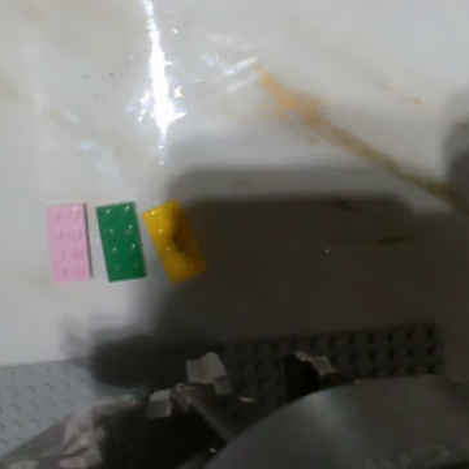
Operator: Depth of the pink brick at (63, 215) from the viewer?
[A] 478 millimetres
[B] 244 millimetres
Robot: [B] 244 millimetres
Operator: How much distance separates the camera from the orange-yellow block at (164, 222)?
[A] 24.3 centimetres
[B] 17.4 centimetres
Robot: [A] 24.3 centimetres
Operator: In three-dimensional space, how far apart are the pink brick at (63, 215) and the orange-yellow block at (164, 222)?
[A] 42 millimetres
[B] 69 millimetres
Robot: [A] 42 millimetres
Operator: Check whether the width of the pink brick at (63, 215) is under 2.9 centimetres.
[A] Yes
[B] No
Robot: [A] Yes
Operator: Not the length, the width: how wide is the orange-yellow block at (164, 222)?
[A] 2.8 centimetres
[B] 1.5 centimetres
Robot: [B] 1.5 centimetres
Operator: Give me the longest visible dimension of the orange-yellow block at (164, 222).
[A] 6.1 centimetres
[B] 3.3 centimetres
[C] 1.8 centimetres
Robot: [B] 3.3 centimetres
